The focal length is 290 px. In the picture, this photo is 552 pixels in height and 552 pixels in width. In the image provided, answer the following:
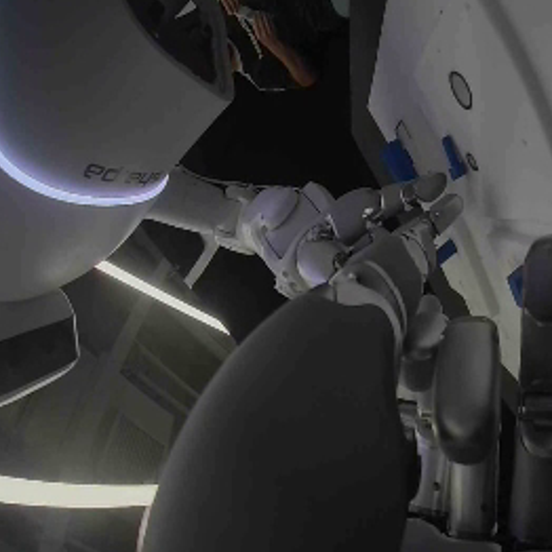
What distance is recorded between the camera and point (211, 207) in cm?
49.7

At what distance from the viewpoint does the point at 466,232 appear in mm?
244

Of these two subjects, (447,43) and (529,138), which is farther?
(447,43)

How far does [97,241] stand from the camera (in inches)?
11.13

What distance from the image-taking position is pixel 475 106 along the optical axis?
0.124 metres

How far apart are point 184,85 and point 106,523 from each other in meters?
2.446

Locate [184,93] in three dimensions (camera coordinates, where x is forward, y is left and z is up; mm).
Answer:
(223, 78, 119)

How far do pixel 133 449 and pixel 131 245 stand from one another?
170.0cm

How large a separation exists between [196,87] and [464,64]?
7.67 inches

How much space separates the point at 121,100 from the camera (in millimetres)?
186

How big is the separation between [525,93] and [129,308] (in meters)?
3.195

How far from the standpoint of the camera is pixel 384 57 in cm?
22.7

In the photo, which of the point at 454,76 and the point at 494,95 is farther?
the point at 454,76

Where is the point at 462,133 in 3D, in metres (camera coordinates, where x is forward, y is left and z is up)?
(0.154, -0.113, 0.080)

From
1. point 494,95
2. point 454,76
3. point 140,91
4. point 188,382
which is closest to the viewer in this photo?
point 494,95

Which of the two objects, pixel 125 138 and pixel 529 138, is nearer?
pixel 529 138

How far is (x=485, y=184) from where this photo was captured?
0.154 m

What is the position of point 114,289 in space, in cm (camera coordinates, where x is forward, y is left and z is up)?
(276.4, 163.4, -5.1)

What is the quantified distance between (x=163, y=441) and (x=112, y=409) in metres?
0.522

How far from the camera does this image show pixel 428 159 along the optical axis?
23.8 centimetres

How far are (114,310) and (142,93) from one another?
2.963 meters

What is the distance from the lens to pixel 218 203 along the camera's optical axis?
502mm

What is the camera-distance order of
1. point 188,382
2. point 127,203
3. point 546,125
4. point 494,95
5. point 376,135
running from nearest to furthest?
1. point 546,125
2. point 494,95
3. point 127,203
4. point 376,135
5. point 188,382
